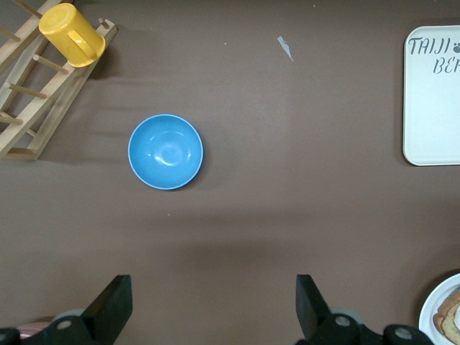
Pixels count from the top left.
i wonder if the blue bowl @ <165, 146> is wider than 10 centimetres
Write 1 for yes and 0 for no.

1

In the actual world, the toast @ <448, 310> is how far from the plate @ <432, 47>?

Somewhere around 51.9 centimetres.

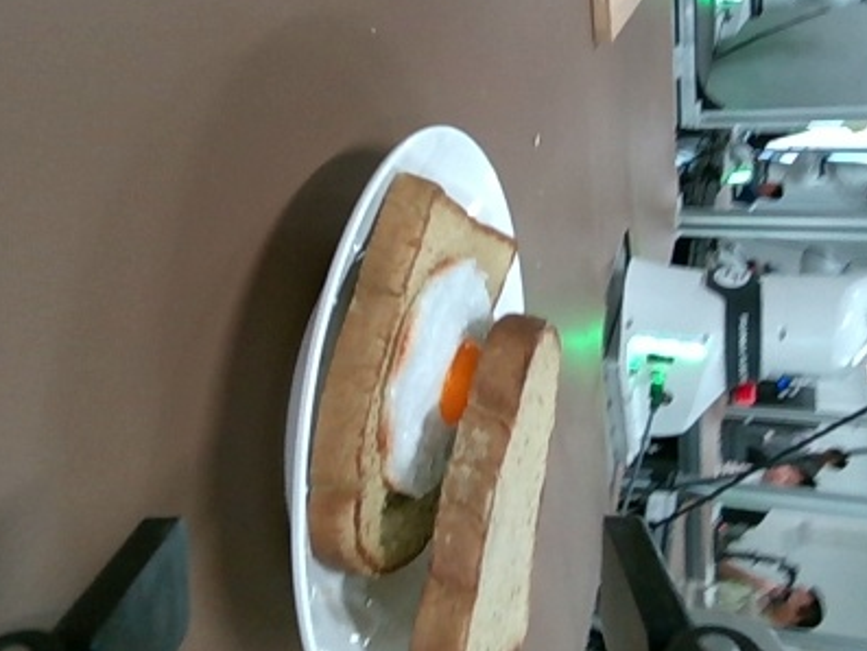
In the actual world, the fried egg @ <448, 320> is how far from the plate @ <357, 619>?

Somewhere around 10.9 centimetres.

